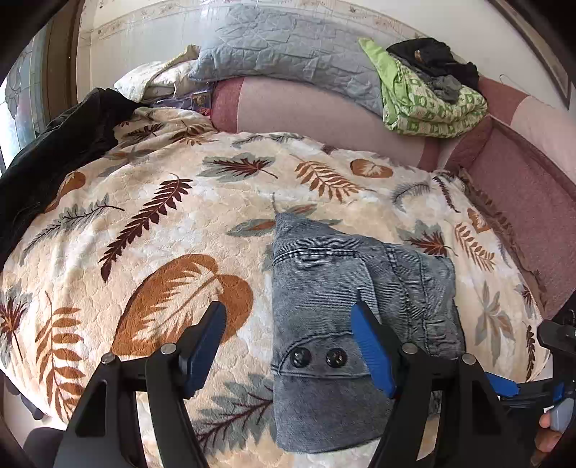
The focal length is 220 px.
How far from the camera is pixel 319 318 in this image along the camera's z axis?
155 mm

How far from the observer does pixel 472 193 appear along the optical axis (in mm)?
548

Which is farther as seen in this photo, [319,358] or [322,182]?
[322,182]

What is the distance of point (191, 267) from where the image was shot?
0.23 metres

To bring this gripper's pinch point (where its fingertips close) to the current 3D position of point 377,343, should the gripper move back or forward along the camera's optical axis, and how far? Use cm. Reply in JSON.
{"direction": "back", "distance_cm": 5.1}

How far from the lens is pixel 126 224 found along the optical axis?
250 mm

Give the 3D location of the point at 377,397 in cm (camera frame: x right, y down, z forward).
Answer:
(6.1, 10.2, 11.5)

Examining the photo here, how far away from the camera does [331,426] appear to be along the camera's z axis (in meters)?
0.10

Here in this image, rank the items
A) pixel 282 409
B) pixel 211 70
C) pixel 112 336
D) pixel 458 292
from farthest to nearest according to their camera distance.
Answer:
pixel 211 70 > pixel 458 292 > pixel 112 336 > pixel 282 409

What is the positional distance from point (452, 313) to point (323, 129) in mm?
586

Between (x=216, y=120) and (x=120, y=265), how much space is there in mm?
551

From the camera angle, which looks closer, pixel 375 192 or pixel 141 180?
pixel 141 180

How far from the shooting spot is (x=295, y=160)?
450 mm

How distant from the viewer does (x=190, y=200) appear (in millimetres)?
309

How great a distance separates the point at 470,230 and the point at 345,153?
1.305ft

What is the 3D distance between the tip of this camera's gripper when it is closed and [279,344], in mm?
38

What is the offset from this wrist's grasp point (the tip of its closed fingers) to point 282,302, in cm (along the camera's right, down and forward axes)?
(-0.3, 0.7, 3.2)

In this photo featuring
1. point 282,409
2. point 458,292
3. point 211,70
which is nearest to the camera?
point 282,409

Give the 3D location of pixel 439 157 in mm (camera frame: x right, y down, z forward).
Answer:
(584, -346, 648)

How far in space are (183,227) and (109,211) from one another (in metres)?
0.13

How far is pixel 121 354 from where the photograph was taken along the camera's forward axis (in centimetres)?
14.1

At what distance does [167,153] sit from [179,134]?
0.11 meters

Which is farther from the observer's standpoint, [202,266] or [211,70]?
[211,70]

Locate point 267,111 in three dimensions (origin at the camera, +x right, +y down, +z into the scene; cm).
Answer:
(-5.7, -39.8, 55.5)

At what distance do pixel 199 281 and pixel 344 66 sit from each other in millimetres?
649

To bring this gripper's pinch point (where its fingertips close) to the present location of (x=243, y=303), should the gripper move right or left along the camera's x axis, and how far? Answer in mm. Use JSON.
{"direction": "left", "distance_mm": 42}

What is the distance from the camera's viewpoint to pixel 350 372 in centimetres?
12.7
